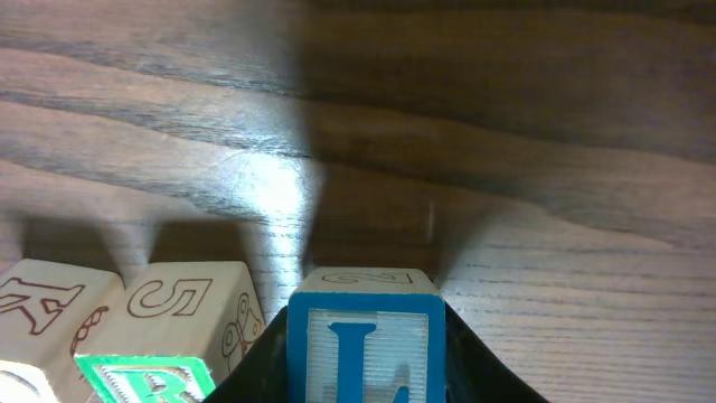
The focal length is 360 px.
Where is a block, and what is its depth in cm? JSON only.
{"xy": [366, 312], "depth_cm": 7.2}
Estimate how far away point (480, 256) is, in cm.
9.4
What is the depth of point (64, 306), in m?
0.095
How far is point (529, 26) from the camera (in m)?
0.066
